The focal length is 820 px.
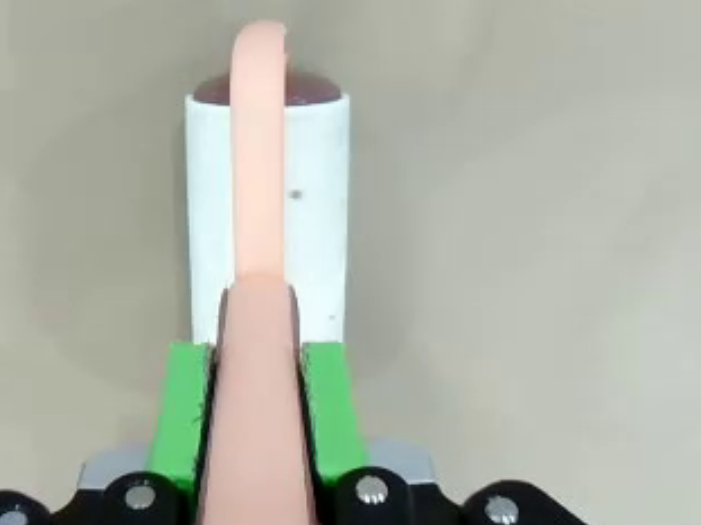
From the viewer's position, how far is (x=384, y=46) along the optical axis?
247mm

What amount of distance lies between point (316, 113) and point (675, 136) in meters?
0.163

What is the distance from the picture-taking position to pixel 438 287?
279 mm

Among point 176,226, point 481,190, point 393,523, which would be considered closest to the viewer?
point 393,523

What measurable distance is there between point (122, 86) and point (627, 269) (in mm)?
194

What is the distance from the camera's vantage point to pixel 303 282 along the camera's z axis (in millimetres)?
204

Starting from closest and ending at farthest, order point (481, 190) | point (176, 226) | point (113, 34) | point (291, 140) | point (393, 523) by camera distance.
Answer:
point (393, 523) < point (291, 140) < point (113, 34) < point (176, 226) < point (481, 190)

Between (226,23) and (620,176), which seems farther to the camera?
(620,176)

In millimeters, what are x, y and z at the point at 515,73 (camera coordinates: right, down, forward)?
(55, -61, 263)

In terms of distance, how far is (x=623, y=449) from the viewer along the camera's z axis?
331mm

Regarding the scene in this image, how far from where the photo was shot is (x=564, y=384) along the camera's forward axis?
1.016 feet

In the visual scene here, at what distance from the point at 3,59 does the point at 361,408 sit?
0.547 feet

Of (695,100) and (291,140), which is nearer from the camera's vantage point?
(291,140)

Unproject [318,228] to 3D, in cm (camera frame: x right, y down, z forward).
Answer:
(-0.8, -0.8, 20.2)

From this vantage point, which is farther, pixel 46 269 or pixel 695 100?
pixel 695 100

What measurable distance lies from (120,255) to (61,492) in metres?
0.091

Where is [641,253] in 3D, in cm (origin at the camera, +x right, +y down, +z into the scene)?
(11.1, -0.2, 30.1)

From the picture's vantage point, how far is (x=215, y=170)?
19.2cm

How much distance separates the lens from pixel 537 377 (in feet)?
0.999

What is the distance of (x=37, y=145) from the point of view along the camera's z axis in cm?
22.8

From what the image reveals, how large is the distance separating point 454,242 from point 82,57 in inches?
5.30

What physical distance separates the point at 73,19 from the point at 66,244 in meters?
0.069

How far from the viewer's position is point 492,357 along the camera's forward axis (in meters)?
0.295
